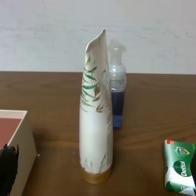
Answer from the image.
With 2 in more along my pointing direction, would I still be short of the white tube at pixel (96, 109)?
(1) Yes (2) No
1
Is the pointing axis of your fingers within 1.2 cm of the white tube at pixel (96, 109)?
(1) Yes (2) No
2
